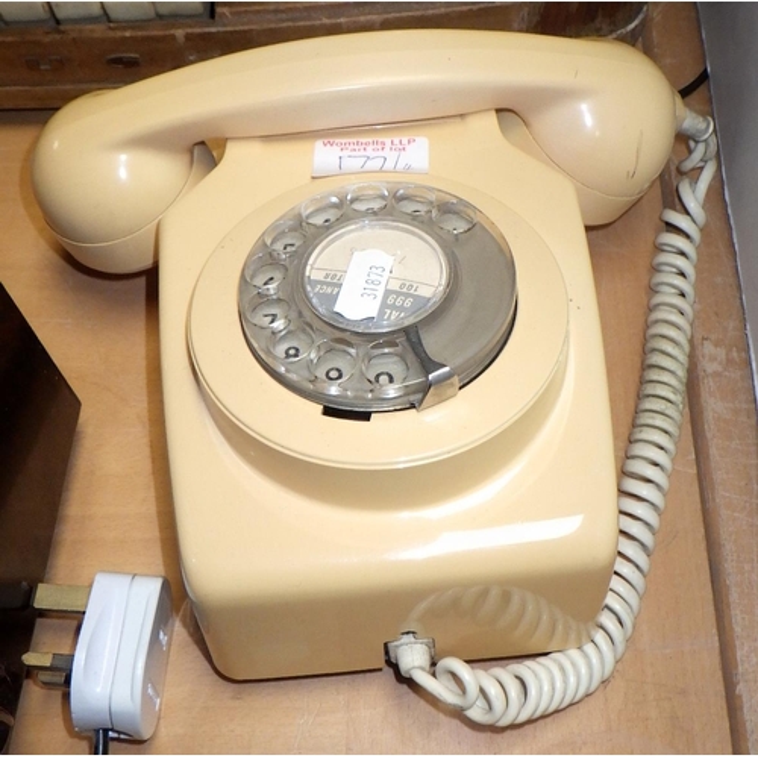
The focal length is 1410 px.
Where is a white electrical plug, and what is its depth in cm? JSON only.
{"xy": [114, 652], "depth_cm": 47.1}
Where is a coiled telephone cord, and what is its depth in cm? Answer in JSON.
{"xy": [632, 485], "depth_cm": 49.8}
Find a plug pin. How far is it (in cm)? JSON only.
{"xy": [61, 598], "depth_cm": 50.0}
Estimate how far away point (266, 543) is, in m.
0.43
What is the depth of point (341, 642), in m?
0.46
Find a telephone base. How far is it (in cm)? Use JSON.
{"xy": [402, 478], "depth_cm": 42.7}
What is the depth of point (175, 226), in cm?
49.2
